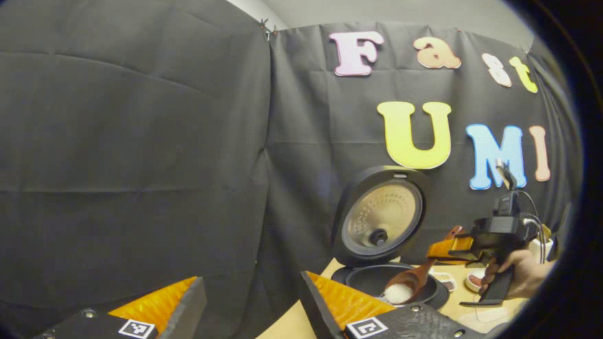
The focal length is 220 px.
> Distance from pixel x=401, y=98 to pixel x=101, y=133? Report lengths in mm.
1178 mm
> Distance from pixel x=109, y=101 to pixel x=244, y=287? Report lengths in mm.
1061 mm
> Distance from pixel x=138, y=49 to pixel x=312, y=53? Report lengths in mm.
922 mm
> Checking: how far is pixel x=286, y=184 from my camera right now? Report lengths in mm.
1034 mm
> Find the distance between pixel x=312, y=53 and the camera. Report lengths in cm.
109.6 cm
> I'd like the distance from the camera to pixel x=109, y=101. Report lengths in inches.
15.7 in
